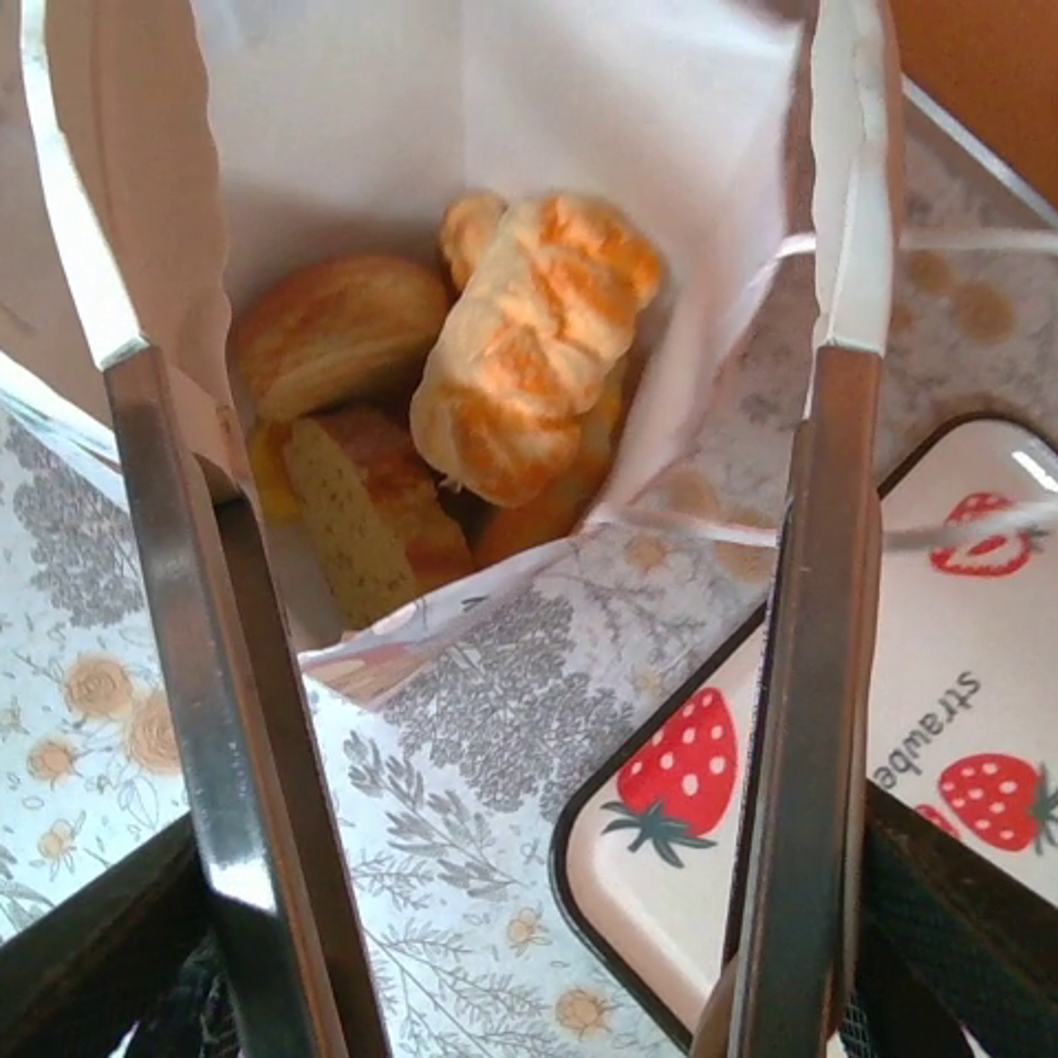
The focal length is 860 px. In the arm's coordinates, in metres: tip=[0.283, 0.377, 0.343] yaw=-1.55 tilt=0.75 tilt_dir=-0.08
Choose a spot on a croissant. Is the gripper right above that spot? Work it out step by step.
Croissant: pixel (541, 325)
Where the gripper would land: (474, 793)
Error right in the image ~ 0.019 m
Error up in the image ~ 0.154 m
Image right, in the arm's axes = (cos(yaw), sin(yaw)) = (cos(-1.55), sin(-1.55)) = (0.021, -1.000)
Image up, in the arm's axes = (-sin(yaw), cos(yaw)) = (1.000, 0.021)
Move = error right * image right + error up * image up = 0.019 * (0.021, -1.000) + 0.154 * (1.000, 0.021) = (0.154, -0.016) m
New position = tip + move = (0.283, 0.377) + (0.154, -0.016) = (0.437, 0.361) m
Length of the move = sqrt(0.154**2 + (-0.016)**2) = 0.155 m
Lined up (within 0.02 m)? 0.155 >= 0.02, so no
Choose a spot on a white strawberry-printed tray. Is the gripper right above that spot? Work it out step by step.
White strawberry-printed tray: pixel (1050, 673)
Where the gripper would land: (474, 793)
Error right in the image ~ 0.299 m
Error up in the image ~ 0.054 m
Image right, in the arm's axes = (cos(yaw), sin(yaw)) = (cos(-1.55), sin(-1.55)) = (0.021, -1.000)
Image up, in the arm's axes = (-sin(yaw), cos(yaw)) = (1.000, 0.021)
Move = error right * image right + error up * image up = 0.299 * (0.021, -1.000) + 0.054 * (1.000, 0.021) = (0.060, -0.298) m
New position = tip + move = (0.283, 0.377) + (0.060, -0.298) = (0.343, 0.079) m
Length of the move = sqrt(0.060**2 + (-0.298)**2) = 0.304 m
Lined up (within 0.02 m)? 0.304 >= 0.02, so no
